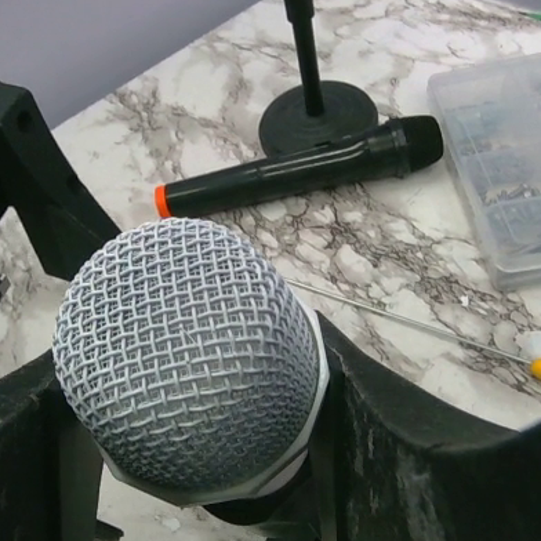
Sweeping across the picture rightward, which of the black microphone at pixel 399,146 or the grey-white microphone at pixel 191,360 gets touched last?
the black microphone
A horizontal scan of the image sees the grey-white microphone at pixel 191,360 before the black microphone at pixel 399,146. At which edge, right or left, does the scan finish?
right
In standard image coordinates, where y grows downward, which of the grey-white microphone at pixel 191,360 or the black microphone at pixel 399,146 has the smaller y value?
the black microphone
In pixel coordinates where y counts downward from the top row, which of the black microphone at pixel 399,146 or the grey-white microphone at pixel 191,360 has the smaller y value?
the black microphone
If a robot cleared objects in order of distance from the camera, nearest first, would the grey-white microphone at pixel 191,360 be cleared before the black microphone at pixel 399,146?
yes
